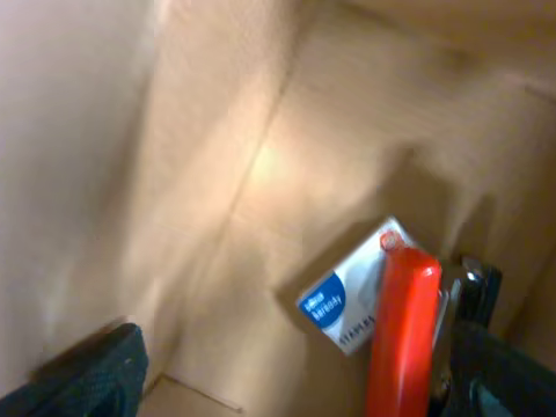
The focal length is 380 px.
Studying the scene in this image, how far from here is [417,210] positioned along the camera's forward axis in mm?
154

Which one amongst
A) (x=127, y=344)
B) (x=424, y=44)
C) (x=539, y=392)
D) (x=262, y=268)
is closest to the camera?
(x=539, y=392)

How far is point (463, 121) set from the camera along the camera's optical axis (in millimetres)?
146

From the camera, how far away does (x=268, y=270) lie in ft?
0.55

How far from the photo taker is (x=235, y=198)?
162 millimetres

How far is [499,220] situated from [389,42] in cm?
8.5

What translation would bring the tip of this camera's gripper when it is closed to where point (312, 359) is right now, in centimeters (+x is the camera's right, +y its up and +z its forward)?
(1.0, -3.5, 7.5)

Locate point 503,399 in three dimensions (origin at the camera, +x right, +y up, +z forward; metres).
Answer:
(0.044, -0.037, 0.070)

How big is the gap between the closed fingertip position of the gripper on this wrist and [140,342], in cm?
3.9

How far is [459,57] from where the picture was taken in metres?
0.14

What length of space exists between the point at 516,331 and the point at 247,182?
0.13 meters

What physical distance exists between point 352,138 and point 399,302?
0.225 ft

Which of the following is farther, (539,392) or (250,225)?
(250,225)

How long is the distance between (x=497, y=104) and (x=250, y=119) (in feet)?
0.32

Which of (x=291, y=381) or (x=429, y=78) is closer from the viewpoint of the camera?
(x=429, y=78)

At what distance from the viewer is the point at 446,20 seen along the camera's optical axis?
0.417ft

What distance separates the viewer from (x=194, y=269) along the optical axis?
149mm

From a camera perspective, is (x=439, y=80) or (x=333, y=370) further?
(x=333, y=370)

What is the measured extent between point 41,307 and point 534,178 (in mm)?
167

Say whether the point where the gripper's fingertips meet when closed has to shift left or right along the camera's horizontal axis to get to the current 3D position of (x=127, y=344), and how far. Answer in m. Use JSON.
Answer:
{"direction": "left", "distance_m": 0.040}

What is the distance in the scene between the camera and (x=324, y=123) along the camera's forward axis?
15.6cm

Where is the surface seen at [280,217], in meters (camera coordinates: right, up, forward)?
(0.001, -0.004, 0.164)

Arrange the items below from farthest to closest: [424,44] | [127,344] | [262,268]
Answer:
[262,268]
[424,44]
[127,344]

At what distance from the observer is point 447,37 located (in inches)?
5.45

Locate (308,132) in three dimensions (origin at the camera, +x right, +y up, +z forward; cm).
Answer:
(1.3, 3.2, 15.7)

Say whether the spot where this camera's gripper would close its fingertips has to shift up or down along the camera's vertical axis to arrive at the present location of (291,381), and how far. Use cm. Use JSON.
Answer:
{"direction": "down", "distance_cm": 4.6}

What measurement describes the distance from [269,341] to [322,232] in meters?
0.06
